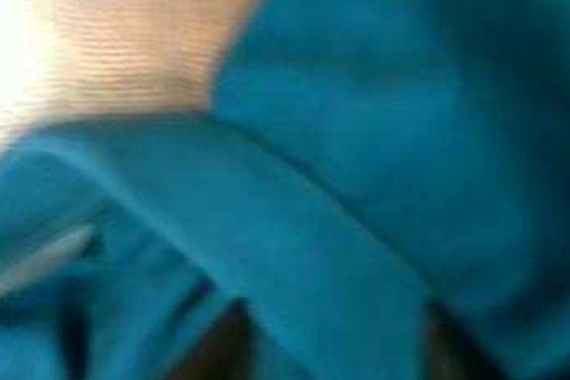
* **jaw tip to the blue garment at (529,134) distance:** 12.2 cm
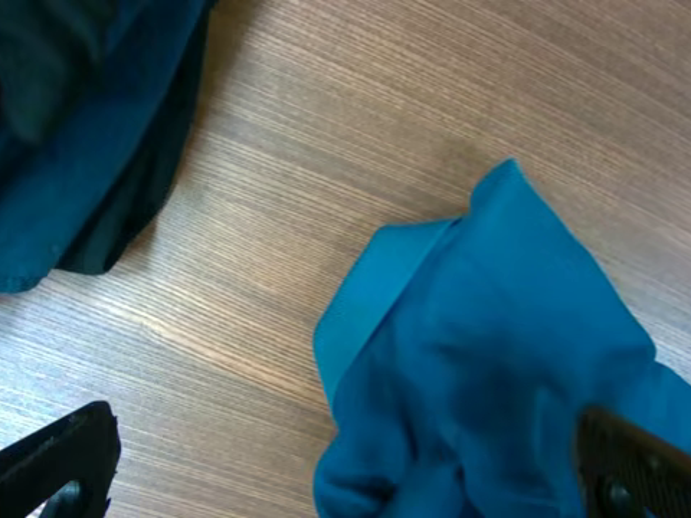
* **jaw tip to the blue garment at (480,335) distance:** 22.0 cm
